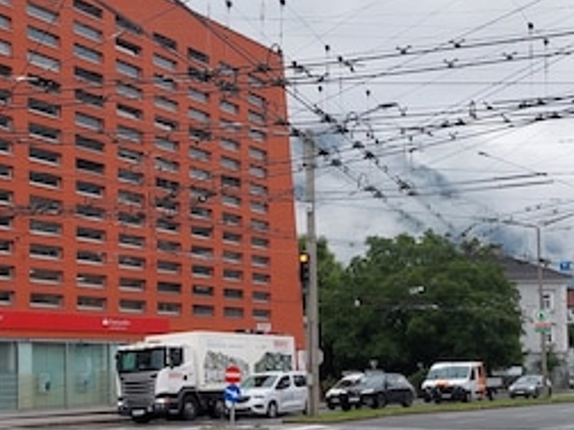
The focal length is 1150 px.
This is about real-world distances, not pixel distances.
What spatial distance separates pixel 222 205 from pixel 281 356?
54.9ft

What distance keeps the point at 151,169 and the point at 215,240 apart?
8.48 metres

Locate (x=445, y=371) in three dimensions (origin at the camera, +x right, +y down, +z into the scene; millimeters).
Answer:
(7568, 7522, 54234)

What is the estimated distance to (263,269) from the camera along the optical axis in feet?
221

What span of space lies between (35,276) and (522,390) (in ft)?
86.6

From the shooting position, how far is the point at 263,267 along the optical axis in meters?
67.5

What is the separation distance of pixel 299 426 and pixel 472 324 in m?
44.6

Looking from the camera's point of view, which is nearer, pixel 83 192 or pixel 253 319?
pixel 83 192

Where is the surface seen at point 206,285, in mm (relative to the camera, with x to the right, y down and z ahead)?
(-4317, 3819, 62186)

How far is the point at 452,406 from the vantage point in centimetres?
4342

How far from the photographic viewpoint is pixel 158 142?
57.3m

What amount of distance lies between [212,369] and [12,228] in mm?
13263

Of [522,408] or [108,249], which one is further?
[108,249]

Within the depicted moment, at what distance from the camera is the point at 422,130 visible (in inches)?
835

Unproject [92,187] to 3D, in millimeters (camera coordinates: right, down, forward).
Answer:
(-8906, -1226, 53828)

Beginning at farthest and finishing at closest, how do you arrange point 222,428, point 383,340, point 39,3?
point 383,340, point 39,3, point 222,428

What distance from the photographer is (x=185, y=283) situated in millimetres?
60549

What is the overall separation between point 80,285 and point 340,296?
29.3m

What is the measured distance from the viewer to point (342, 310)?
79.2m

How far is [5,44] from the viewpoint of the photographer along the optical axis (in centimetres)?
4963

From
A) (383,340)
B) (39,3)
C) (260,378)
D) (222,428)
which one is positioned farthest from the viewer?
(383,340)

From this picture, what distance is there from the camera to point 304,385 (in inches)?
1686

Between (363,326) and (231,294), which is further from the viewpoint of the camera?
(363,326)
